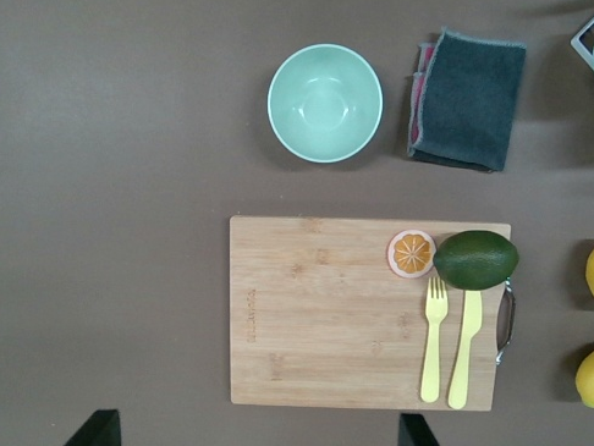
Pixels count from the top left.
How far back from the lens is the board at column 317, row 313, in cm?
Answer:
~56.9 centimeters
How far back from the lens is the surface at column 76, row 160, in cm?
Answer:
~56.9 centimeters
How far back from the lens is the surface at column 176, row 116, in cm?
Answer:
~56.1 centimeters
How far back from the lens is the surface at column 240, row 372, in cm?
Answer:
~58.2 centimeters
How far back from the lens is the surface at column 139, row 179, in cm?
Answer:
~57.0 centimeters
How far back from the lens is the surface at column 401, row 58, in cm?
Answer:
~54.6 centimeters
